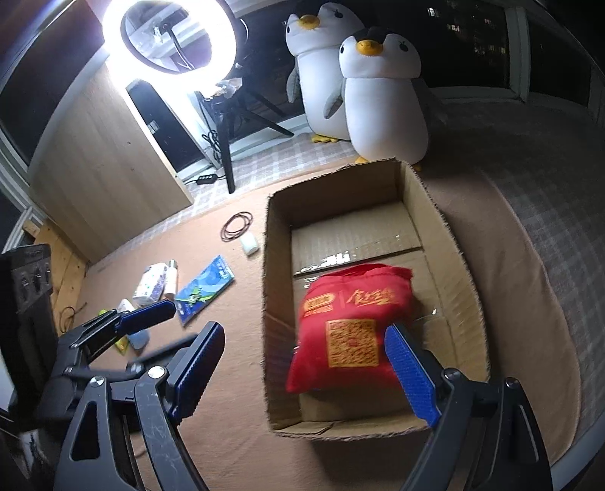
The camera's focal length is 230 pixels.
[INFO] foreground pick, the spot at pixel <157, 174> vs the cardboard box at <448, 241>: The cardboard box at <448, 241>
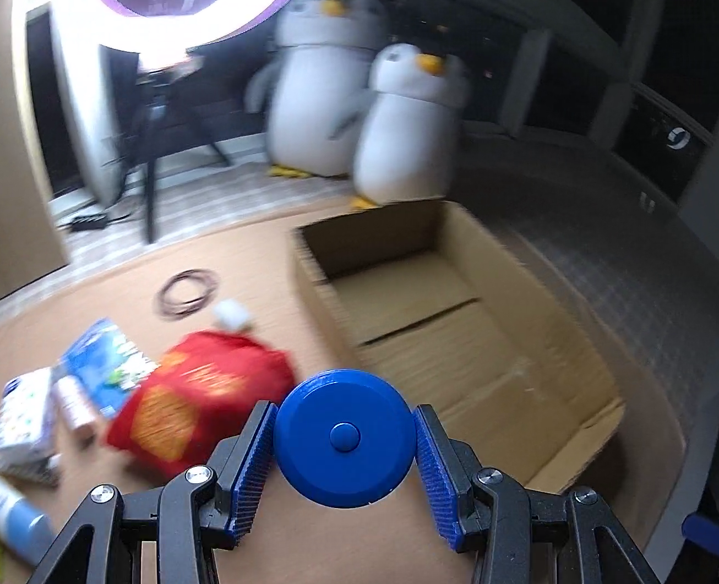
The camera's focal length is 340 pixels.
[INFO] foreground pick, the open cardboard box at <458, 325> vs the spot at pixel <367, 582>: The spot at pixel <367, 582>
